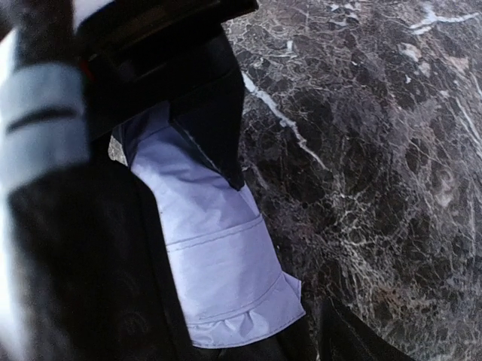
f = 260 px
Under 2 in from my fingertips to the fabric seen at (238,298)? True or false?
true
